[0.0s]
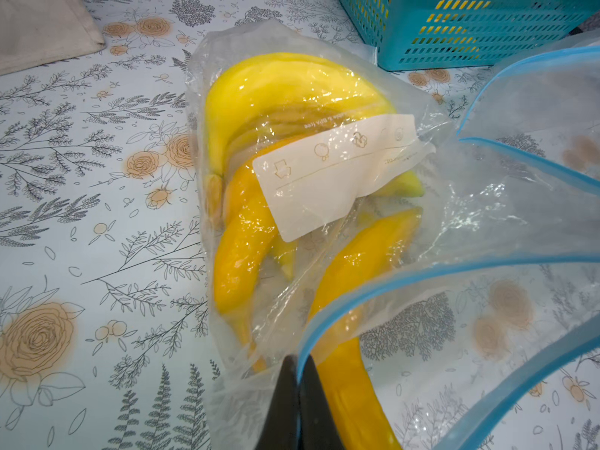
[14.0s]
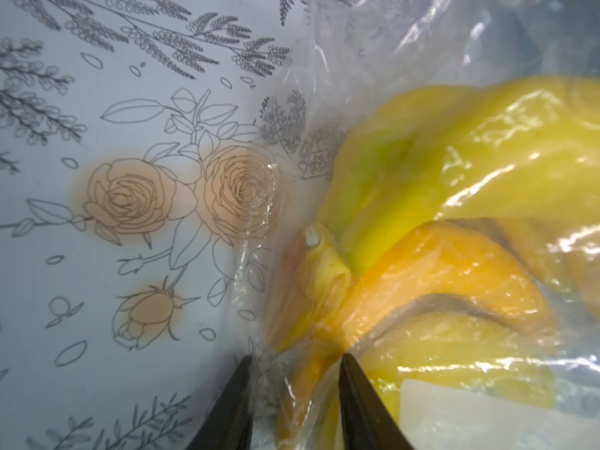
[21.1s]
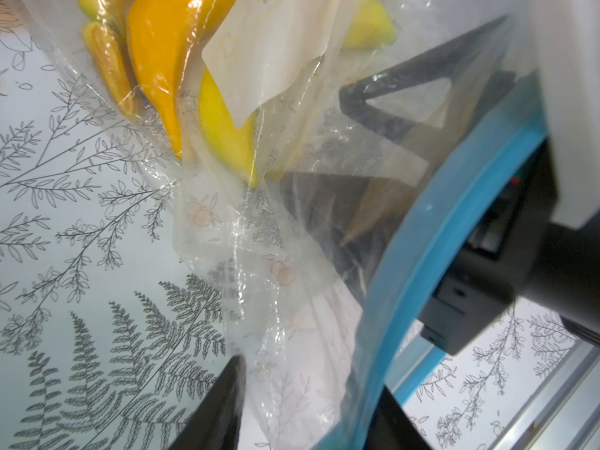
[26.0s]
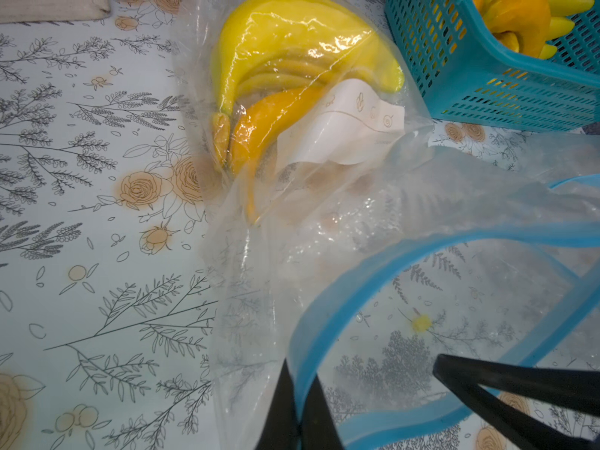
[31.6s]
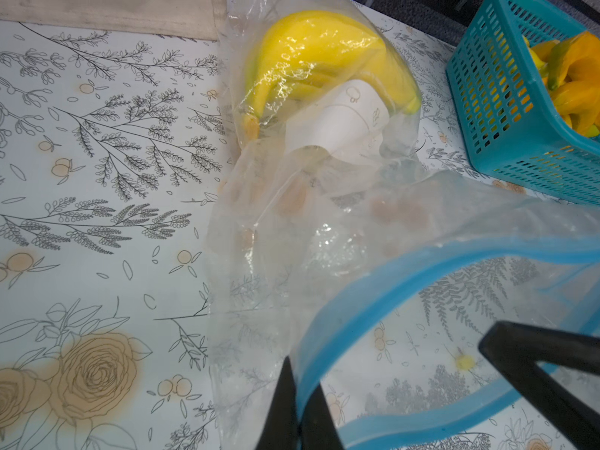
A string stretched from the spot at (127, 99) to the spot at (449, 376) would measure 35.5 centimetres.
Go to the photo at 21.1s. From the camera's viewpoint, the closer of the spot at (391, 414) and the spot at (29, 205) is the spot at (391, 414).
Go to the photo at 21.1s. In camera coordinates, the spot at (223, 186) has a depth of 15.2 centimetres.
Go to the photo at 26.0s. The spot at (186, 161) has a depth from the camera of 20.4 centimetres.
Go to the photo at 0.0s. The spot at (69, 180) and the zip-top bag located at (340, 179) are 22.9 centimetres apart.
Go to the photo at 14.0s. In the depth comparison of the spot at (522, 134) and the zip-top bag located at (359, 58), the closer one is the spot at (522, 134).
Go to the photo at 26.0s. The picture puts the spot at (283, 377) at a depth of 8.1 centimetres.
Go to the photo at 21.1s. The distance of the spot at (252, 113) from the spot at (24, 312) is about 14.8 centimetres.
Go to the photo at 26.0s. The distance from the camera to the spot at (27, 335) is 14.1 centimetres.
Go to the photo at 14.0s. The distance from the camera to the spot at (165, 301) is 8.9 centimetres.
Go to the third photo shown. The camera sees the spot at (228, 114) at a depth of 12.4 centimetres.
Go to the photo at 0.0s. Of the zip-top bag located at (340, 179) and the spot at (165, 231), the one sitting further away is the spot at (165, 231).
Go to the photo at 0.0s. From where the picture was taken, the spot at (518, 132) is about 33.7 centimetres away.
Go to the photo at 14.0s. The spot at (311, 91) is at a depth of 13.2 centimetres.
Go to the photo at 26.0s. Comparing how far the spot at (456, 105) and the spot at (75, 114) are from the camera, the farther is the spot at (456, 105).
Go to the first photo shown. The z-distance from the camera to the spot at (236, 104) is 17.1 centimetres.
